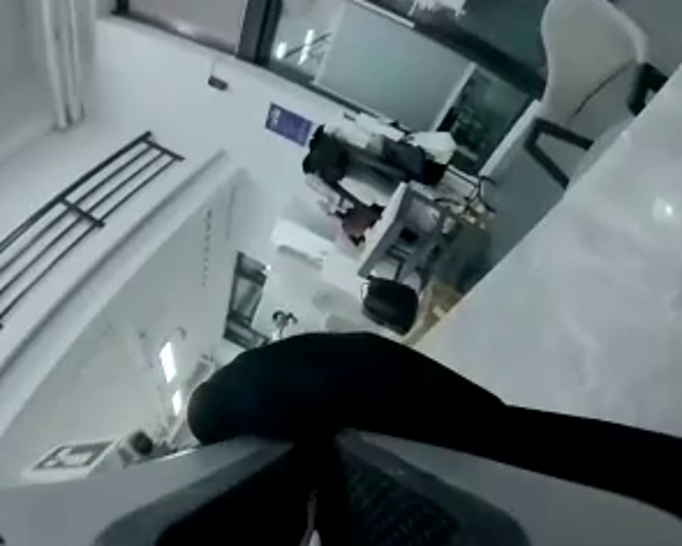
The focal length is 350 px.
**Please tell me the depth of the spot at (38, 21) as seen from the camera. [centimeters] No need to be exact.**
Maybe 251 cm.

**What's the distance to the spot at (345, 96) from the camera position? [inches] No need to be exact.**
Around 121 in.

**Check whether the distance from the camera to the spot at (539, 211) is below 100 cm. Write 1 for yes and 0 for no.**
0

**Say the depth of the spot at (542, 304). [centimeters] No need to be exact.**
Maybe 43 cm.

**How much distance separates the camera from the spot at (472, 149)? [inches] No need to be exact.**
123 in, roughly.

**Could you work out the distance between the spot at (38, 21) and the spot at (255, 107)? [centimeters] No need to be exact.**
My estimate is 279 cm.

